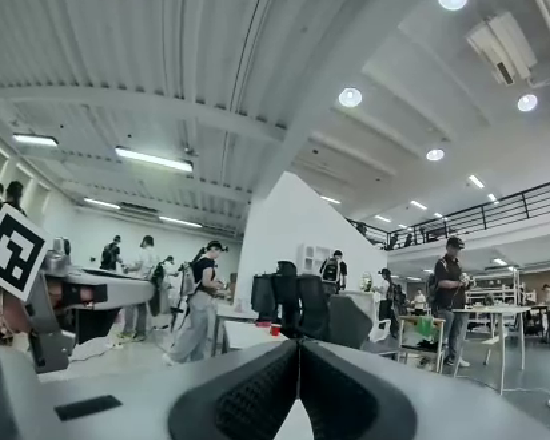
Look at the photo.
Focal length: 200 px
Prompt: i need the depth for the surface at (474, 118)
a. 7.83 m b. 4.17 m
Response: b.

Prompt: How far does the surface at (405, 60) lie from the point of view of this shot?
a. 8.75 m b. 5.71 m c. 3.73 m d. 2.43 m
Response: c.

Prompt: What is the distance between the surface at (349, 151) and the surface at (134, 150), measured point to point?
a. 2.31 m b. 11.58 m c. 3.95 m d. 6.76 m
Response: d.

